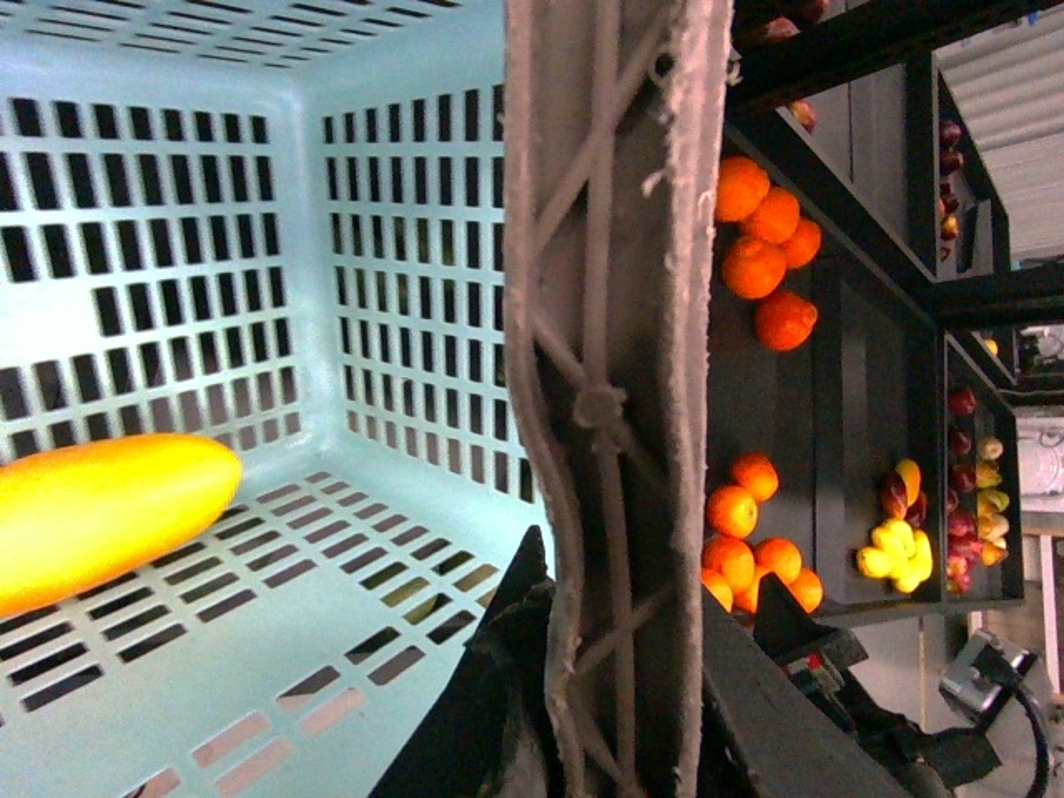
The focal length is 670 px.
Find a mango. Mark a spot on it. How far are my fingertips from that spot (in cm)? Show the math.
Where the fingertips would meet: pixel (589, 548), depth ≈ 10.2 cm
Mango: pixel (100, 517), depth ≈ 24.6 cm
Ahead = object depth - fingertip depth = 24.6 - 10.2 = 14.4 cm
Right of the fingertips ≈ -17.0 cm
Down from the fingertips ≈ 2.0 cm
Distance = √(ahead² + right² + down²) = √(14.4² + (-17.0)² + 2.0²) = 22.4 cm
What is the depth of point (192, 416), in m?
0.314
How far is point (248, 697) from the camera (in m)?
0.229
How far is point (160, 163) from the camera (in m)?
0.280
